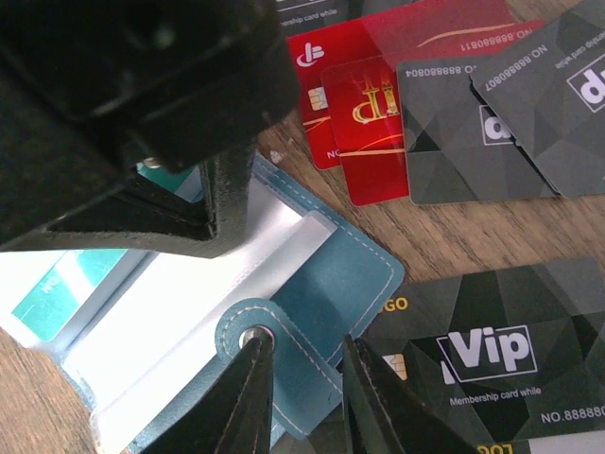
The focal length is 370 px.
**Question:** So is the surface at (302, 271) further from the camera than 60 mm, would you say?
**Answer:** Yep.

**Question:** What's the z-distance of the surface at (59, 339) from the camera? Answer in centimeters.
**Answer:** 12.1

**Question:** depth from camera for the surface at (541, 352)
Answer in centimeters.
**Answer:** 12.0

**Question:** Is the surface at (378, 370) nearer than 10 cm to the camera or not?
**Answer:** Yep.

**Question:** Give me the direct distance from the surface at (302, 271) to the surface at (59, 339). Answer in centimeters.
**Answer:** 8.4

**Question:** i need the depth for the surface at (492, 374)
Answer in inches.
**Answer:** 4.7

